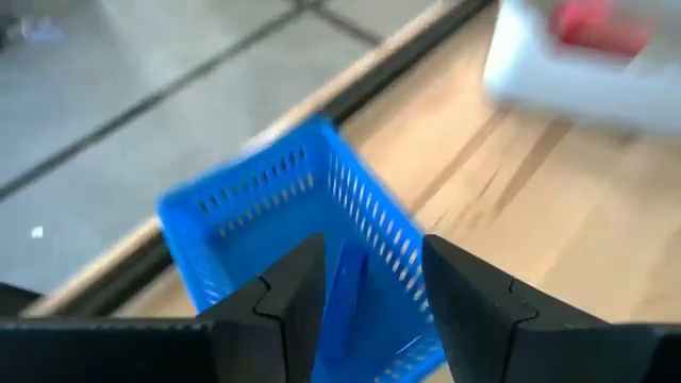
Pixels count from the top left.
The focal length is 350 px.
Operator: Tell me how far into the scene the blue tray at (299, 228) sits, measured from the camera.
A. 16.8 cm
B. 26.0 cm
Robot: B.
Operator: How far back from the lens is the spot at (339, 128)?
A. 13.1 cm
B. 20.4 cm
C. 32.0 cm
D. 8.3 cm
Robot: C.
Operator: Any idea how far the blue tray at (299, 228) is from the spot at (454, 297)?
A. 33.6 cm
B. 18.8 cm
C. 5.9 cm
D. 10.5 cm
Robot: B.
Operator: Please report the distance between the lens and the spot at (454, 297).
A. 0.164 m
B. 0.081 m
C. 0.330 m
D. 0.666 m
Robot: B.
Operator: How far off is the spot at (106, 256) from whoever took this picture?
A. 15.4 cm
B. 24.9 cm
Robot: B.
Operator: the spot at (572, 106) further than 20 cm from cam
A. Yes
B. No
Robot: A.
